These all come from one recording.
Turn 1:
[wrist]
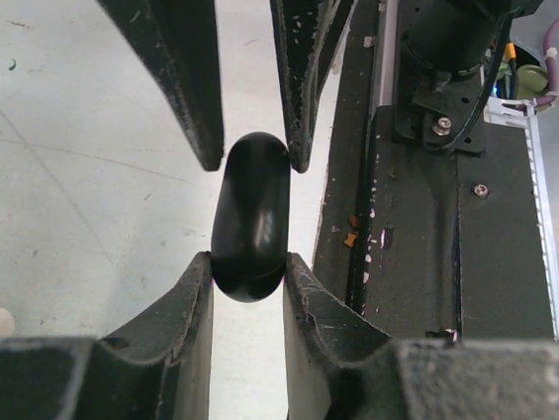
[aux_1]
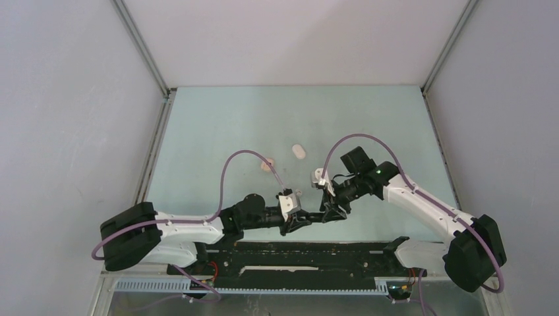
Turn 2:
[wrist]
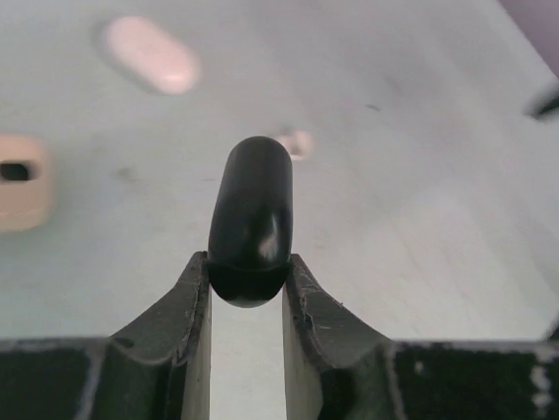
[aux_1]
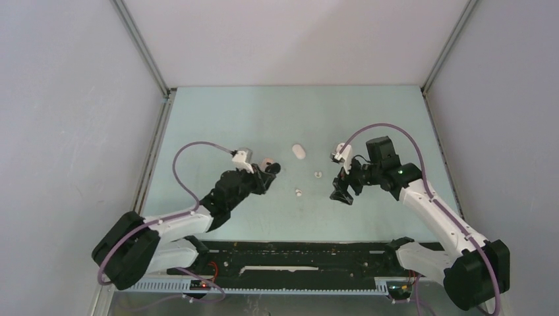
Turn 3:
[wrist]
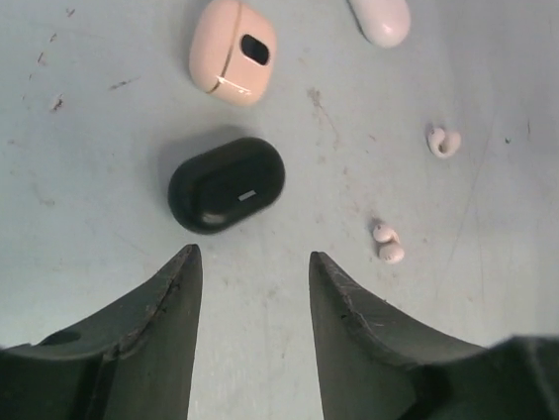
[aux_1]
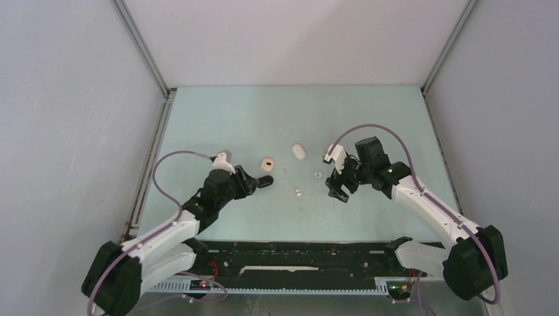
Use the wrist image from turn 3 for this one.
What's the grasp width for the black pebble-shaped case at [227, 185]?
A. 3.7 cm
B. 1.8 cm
A. 3.7 cm

